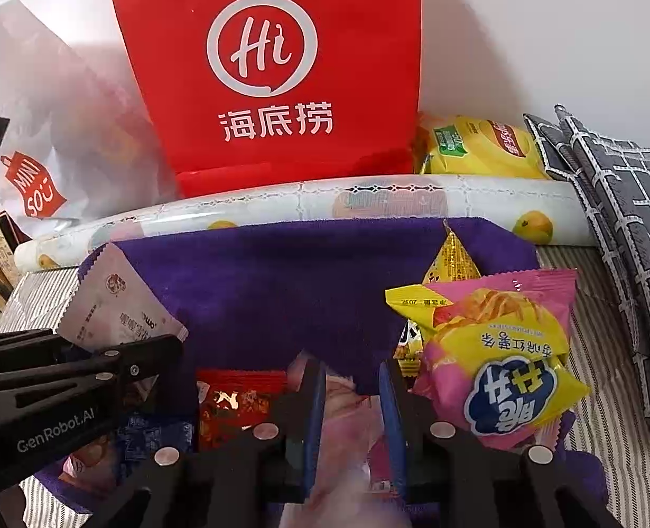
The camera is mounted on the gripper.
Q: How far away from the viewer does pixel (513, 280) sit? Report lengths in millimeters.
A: 133 millimeters
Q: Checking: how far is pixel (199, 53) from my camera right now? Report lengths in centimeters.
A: 20 centimeters
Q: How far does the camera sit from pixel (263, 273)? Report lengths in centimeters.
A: 24 centimeters
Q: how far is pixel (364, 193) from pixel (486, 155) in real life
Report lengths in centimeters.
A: 14 centimeters
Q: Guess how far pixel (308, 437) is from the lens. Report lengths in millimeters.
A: 69 millimeters
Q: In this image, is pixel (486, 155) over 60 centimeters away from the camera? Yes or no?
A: No
